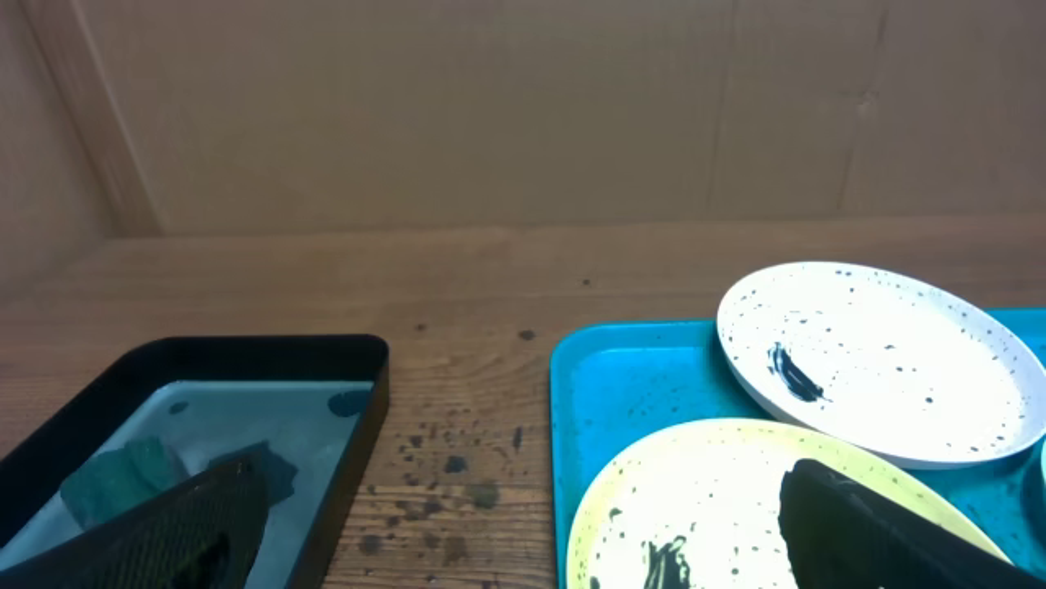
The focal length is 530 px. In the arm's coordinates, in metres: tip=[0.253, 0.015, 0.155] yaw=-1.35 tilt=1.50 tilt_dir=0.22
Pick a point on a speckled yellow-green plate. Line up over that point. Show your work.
Speckled yellow-green plate: at (719, 493)
Spot straight below the gripper: below the picture
Offset right in the picture ≈ 0.099 m
Offset up in the picture ≈ 0.126 m
Picture right, in the arm's axes = (cos(yaw), sin(yaw)) = (cos(-1.35), sin(-1.35)) = (0.219, -0.976)
Picture up, in the arm's axes = (-sin(yaw), cos(yaw)) = (0.976, 0.219)
Move = offset right * picture right + offset up * picture up = 0.099 * (0.219, -0.976) + 0.126 * (0.976, 0.219) = (0.145, -0.069) m
New position = tip + move = (0.253, 0.015) + (0.145, -0.069) = (0.398, -0.054) m
Distance to move = sqrt(0.145^2 + (-0.069)^2) = 0.161 m
Lined up already (within 0.02 m)? 0.161 >= 0.02, so no
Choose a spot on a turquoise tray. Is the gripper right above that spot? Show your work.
Turquoise tray: at (638, 393)
Spot straight below the gripper: below the picture
Offset right in the picture ≈ 0.071 m
Offset up in the picture ≈ 0.211 m
Picture right, in the arm's axes = (cos(yaw), sin(yaw)) = (cos(-1.35), sin(-1.35)) = (0.219, -0.976)
Picture up, in the arm's axes = (-sin(yaw), cos(yaw)) = (0.976, 0.219)
Move = offset right * picture right + offset up * picture up = 0.071 * (0.219, -0.976) + 0.211 * (0.976, 0.219) = (0.221, -0.023) m
New position = tip + move = (0.253, 0.015) + (0.221, -0.023) = (0.474, -0.008) m
Distance to move = sqrt(0.221^2 + (-0.023)^2) = 0.222 m
Lined up (within 0.02 m)? 0.222 >= 0.02, so no
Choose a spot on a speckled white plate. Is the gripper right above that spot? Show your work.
Speckled white plate: at (891, 360)
Spot straight below the gripper: below the picture
Offset right in the picture ≈ 0.242 m
Offset up in the picture ≈ 0.219 m
Picture right, in the arm's axes = (cos(yaw), sin(yaw)) = (cos(-1.35), sin(-1.35)) = (0.219, -0.976)
Picture up, in the arm's axes = (-sin(yaw), cos(yaw)) = (0.976, 0.219)
Move = offset right * picture right + offset up * picture up = 0.242 * (0.219, -0.976) + 0.219 * (0.976, 0.219) = (0.267, -0.188) m
New position = tip + move = (0.253, 0.015) + (0.267, -0.188) = (0.520, -0.173) m
Distance to move = sqrt(0.267^2 + (-0.188)^2) = 0.327 m
Lined up (within 0.02 m)? 0.327 >= 0.02, so no
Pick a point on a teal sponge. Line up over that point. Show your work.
Teal sponge: at (123, 480)
Spot straight below the gripper: below the picture
Offset right in the picture ≈ -0.230 m
Offset up in the picture ≈ 0.138 m
Picture right, in the arm's axes = (cos(yaw), sin(yaw)) = (cos(-1.35), sin(-1.35)) = (0.219, -0.976)
Picture up, in the arm's axes = (-sin(yaw), cos(yaw)) = (0.976, 0.219)
Move = offset right * picture right + offset up * picture up = -0.230 * (0.219, -0.976) + 0.138 * (0.976, 0.219) = (0.084, 0.255) m
New position = tip + move = (0.253, 0.015) + (0.084, 0.255) = (0.337, 0.270) m
Distance to move = sqrt(0.084^2 + 0.255^2) = 0.268 m
Lined up already (within 0.02 m)? 0.268 >= 0.02, so no
